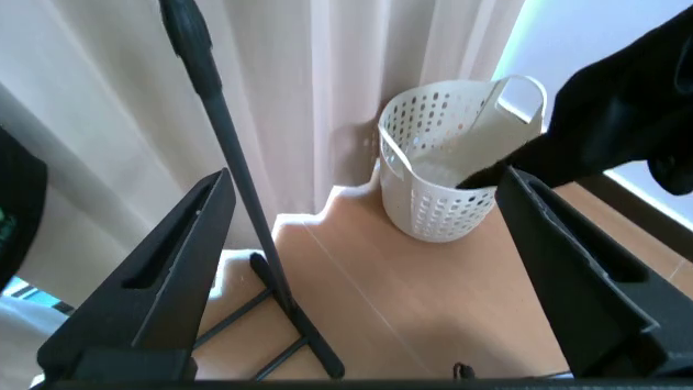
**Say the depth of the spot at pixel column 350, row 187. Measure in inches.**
48 inches

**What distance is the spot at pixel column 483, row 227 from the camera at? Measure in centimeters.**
114 centimeters

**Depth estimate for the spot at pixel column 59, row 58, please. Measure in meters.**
0.45 meters

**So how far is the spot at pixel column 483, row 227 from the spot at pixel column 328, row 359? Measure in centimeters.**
62 centimeters

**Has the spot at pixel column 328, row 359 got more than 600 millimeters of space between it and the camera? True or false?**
true

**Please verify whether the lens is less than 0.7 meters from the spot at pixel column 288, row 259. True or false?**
false

